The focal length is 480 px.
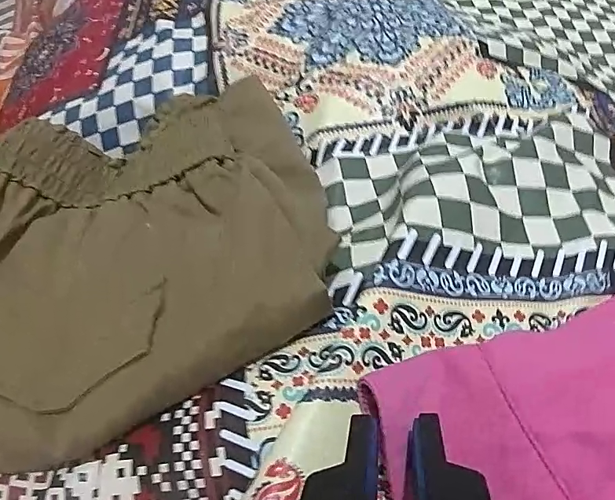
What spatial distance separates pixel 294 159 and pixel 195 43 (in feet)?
0.487

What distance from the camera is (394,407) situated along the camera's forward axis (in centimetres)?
11.9

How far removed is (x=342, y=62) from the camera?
0.925 ft

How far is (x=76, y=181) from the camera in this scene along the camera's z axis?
0.831 ft

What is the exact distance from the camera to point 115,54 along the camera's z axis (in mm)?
342

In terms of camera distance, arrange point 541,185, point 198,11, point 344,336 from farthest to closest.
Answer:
point 198,11 → point 541,185 → point 344,336

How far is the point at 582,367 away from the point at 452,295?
5.6cm

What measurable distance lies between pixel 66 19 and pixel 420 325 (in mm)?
456

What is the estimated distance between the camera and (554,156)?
0.210 m

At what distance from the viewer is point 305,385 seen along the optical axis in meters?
0.154

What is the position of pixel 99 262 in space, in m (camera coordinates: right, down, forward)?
(-0.099, 0.003, 0.214)

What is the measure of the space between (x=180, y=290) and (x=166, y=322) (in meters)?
0.016

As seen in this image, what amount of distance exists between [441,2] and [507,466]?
34.1 cm

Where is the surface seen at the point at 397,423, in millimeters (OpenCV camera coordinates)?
(22, 43, 115)

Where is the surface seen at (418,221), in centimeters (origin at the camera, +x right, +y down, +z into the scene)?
(4.1, -1.1, 17.7)

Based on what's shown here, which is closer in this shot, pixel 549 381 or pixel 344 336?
pixel 549 381

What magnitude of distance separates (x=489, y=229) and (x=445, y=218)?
22mm

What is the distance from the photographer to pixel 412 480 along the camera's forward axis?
0.092 metres

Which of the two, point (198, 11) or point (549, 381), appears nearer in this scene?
point (549, 381)

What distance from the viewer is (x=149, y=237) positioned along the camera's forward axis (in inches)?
8.66

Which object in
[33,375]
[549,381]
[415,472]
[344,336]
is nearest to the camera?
[415,472]

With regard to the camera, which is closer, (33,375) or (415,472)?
(415,472)

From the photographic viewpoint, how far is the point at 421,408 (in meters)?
0.117
